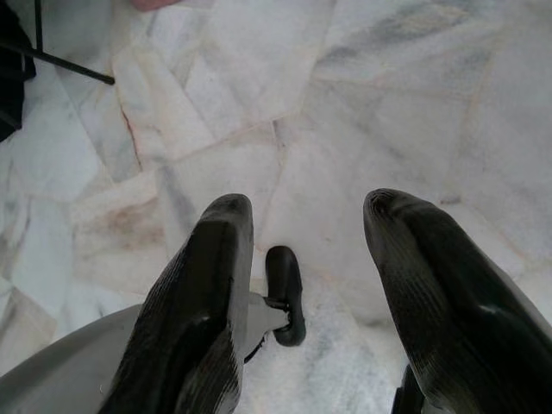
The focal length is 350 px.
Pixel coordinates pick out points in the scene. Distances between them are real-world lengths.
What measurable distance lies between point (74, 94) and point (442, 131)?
104.0cm

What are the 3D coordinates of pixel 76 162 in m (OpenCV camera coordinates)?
(-0.567, -0.114, 1.044)

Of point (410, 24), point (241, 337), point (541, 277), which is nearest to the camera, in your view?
point (241, 337)

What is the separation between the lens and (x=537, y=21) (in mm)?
604

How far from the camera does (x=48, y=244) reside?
1.044 m

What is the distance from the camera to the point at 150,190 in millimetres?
909

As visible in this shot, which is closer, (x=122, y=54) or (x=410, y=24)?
(x=410, y=24)

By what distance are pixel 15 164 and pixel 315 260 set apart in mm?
1064

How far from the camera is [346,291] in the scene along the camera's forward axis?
2.180 feet

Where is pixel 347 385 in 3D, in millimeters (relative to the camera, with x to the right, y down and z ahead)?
(145, 339, 640)

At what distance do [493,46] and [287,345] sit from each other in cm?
67.0

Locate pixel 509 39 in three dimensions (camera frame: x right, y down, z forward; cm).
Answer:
(43.1, -28.8, 61.9)

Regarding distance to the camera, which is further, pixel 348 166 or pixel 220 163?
pixel 220 163

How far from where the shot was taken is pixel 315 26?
0.778 meters

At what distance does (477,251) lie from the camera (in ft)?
0.207

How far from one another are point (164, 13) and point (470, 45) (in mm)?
777

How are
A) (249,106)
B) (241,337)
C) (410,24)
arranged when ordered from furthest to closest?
(249,106), (410,24), (241,337)

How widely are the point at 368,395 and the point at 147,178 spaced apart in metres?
0.707

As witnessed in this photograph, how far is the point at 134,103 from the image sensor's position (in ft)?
3.206

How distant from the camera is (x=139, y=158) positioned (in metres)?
0.941

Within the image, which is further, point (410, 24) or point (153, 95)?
point (153, 95)

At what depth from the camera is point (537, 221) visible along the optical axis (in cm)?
57.1

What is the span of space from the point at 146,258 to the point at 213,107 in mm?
411
